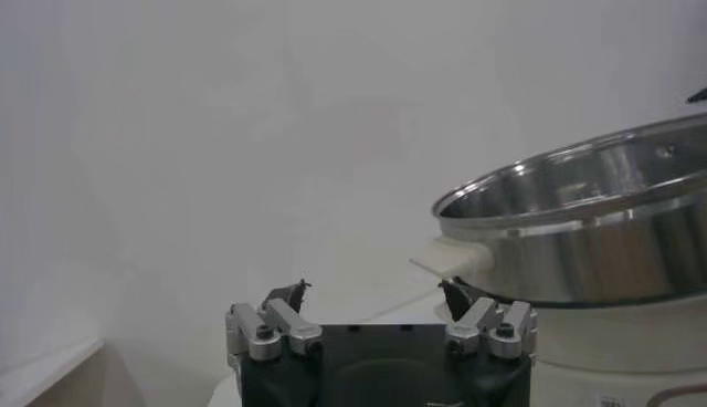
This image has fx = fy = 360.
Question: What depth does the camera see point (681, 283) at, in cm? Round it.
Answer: 21

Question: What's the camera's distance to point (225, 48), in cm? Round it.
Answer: 65

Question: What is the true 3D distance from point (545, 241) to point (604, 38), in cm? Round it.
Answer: 66

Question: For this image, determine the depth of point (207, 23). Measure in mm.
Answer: 647

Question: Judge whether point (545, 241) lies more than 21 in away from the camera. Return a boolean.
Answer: False

